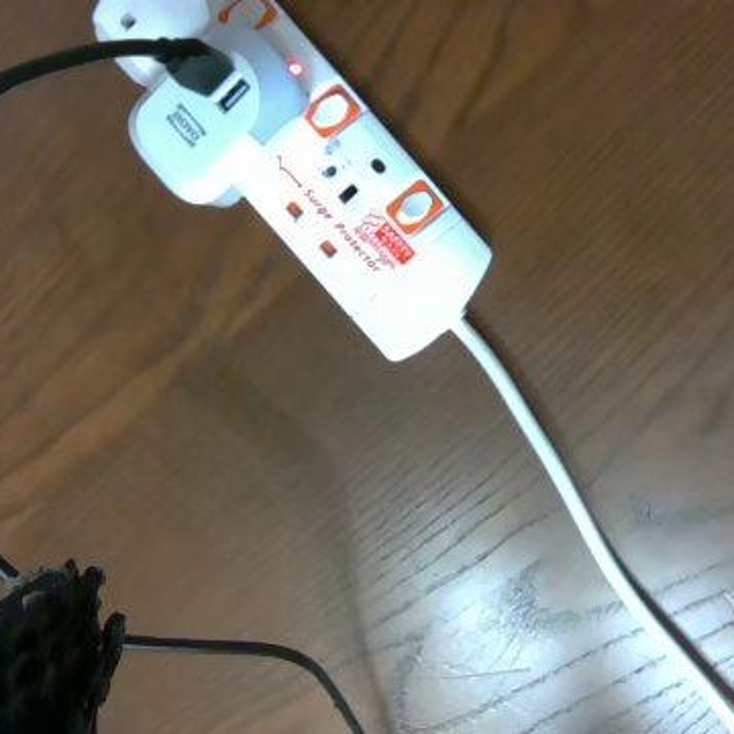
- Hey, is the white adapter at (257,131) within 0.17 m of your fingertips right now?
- No
